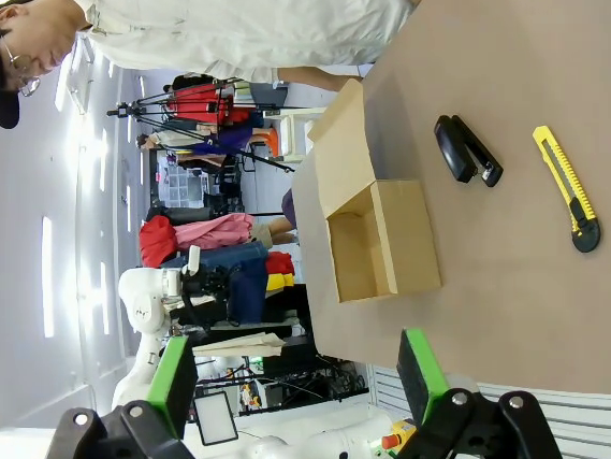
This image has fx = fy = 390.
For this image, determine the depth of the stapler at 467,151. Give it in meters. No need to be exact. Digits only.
0.45

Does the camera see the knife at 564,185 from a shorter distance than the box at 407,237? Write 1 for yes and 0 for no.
1

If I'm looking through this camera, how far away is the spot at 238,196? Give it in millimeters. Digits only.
6880

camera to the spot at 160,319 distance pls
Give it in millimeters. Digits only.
940

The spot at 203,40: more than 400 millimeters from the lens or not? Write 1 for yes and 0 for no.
1

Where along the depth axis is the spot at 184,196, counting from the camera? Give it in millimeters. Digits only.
6489

